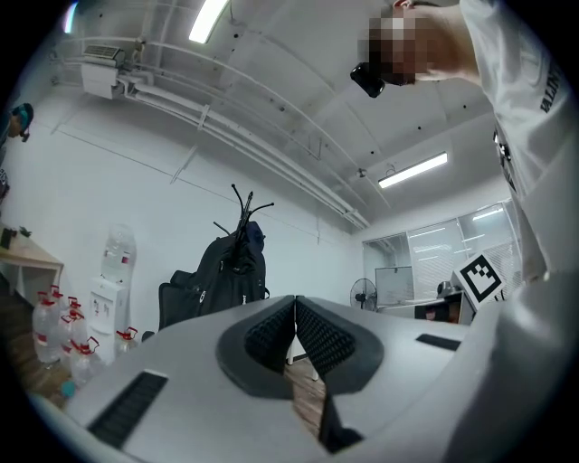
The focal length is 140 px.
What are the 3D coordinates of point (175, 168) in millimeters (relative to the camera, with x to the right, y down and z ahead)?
(-1450, -761, 1315)

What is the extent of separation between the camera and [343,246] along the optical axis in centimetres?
313.6

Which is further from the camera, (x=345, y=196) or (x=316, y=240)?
(x=345, y=196)

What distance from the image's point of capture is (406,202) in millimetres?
2569

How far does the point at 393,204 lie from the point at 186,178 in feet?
13.13

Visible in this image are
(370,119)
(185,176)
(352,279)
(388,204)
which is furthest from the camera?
(352,279)

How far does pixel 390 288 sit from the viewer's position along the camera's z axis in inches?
100.99

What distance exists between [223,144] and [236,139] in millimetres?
590

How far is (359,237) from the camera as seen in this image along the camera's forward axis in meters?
3.31

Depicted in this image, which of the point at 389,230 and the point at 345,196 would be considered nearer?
the point at 389,230

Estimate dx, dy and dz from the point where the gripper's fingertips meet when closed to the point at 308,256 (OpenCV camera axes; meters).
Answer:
(0.286, 0.420, 2.238)

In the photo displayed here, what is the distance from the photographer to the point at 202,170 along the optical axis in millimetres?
1554

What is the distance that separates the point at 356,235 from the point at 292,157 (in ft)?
8.14

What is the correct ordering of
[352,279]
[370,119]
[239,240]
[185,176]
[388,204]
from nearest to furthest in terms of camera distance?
[239,240]
[185,176]
[370,119]
[388,204]
[352,279]

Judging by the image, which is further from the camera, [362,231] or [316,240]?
[362,231]

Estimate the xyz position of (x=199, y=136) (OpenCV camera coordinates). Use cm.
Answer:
(-140.9, -142.3, 159.8)

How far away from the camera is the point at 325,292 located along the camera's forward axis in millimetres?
2350

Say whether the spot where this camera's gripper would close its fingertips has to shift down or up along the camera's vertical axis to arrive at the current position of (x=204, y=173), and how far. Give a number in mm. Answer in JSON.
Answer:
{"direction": "up", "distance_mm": 807}

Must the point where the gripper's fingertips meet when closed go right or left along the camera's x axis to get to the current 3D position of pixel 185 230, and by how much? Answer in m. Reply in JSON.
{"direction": "left", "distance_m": 1.179}

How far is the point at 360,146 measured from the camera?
7.613 ft

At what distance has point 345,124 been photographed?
2.00 metres

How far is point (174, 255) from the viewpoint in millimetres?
1141

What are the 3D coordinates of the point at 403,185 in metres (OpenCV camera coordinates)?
(2.655, -1.040, 2.632)

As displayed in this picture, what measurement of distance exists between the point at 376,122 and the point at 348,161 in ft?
3.29

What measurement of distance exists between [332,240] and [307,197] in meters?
1.08

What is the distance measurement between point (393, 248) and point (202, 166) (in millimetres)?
3989

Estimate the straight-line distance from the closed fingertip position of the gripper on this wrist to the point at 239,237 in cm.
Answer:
64.5
